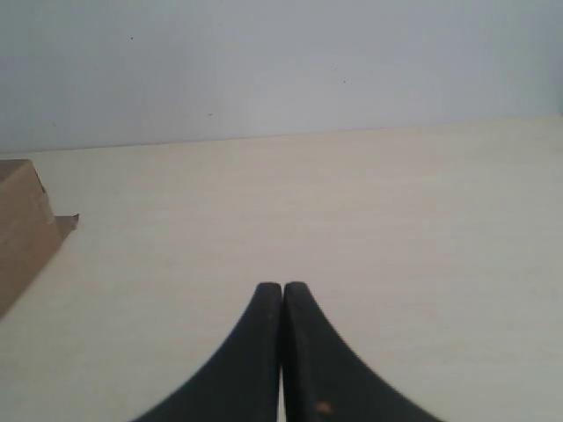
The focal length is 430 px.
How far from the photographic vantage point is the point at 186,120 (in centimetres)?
69.8

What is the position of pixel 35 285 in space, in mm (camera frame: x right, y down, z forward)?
(-242, 90, 432)

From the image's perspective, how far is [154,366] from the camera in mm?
340

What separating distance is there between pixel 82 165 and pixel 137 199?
160 mm

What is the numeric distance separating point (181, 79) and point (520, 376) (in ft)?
1.851

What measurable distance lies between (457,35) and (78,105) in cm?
58.1

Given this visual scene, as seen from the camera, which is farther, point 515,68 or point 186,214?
point 515,68

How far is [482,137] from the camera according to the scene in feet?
2.162

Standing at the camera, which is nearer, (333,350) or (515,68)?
(333,350)

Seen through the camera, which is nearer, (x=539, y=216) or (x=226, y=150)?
(x=539, y=216)

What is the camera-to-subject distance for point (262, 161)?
2.086 feet

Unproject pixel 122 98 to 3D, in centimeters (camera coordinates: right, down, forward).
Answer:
(-24.5, -14.8, 67.8)

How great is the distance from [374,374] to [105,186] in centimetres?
58.6

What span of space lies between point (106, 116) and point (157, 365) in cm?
47.2

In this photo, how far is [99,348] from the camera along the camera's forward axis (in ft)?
1.178

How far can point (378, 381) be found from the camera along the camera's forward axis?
0.073 meters

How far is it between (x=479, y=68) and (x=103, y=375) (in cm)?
63.4

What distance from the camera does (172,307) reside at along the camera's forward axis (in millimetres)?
393

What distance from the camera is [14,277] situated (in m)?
0.409

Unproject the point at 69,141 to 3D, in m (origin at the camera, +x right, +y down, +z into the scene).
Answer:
(-0.346, -0.085, 0.717)

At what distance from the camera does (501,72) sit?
66.1 centimetres

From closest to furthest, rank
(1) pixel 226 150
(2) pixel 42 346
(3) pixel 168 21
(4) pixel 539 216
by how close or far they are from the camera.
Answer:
(2) pixel 42 346 → (4) pixel 539 216 → (3) pixel 168 21 → (1) pixel 226 150

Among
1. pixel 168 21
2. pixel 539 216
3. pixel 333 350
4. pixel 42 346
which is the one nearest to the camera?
pixel 333 350
